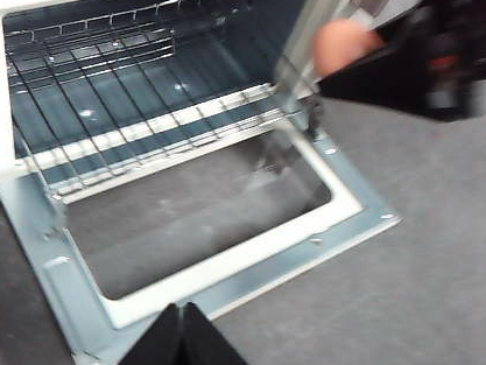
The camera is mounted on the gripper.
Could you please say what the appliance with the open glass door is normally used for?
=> Baking or toasting food
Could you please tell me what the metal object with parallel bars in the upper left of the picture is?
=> A wire rack
How far am I from the egg seen at (x=345, y=43), measured at the fingertips?
=> Roughly 30.2 cm.
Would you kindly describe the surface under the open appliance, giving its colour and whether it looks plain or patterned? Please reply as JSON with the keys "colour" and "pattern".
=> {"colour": "grey", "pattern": "plain"}
